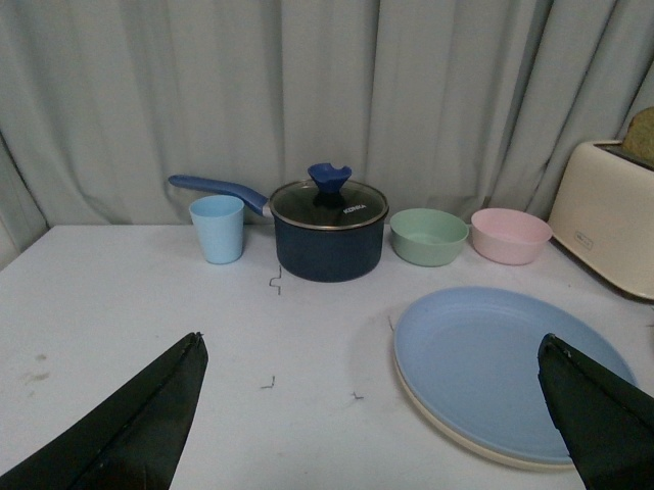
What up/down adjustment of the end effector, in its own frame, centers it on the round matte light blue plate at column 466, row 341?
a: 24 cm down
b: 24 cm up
a
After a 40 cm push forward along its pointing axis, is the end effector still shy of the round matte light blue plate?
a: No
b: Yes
a
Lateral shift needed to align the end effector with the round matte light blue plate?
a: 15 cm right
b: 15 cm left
a
